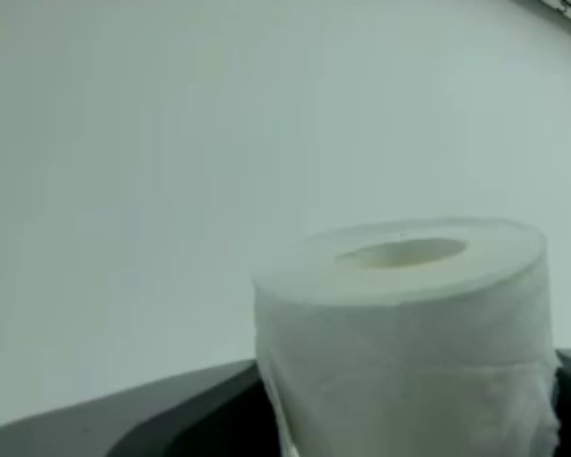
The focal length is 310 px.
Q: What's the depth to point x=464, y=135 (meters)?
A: 0.514
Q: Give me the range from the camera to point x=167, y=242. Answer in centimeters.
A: 40.0
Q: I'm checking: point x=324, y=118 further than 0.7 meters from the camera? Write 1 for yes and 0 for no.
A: 0
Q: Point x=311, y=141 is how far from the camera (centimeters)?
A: 47.0
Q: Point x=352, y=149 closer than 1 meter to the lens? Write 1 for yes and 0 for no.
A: 1
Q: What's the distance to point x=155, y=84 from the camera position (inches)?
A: 19.0
